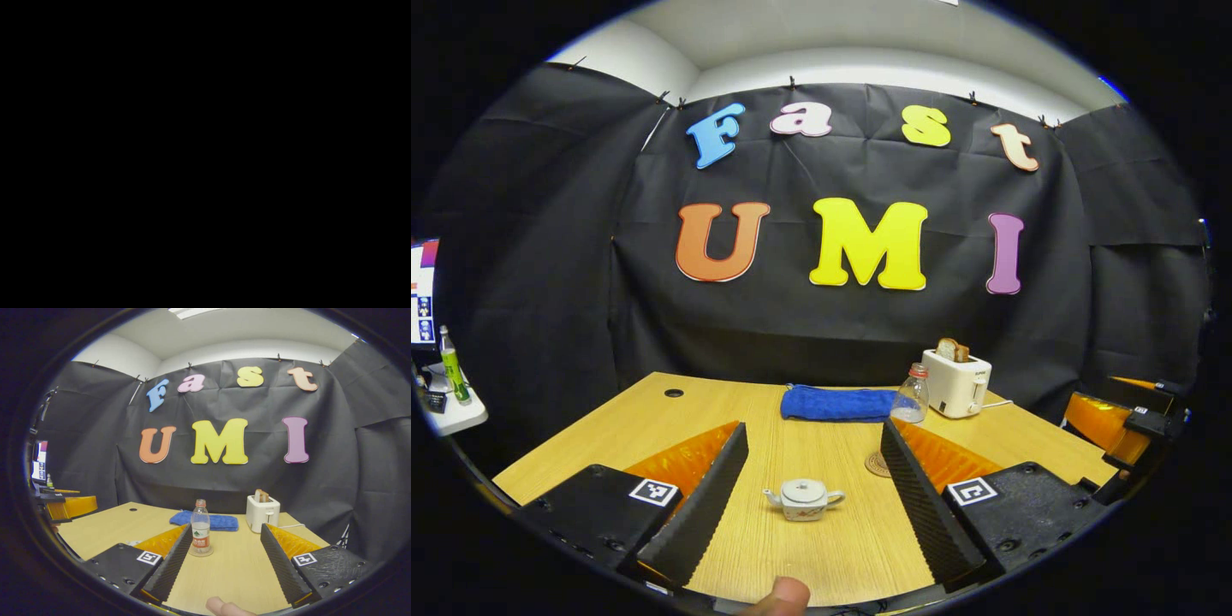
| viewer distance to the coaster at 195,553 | 368 millimeters. |
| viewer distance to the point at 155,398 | 1148 millimeters. |
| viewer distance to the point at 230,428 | 814 millimeters. |
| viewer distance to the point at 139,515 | 715 millimeters. |
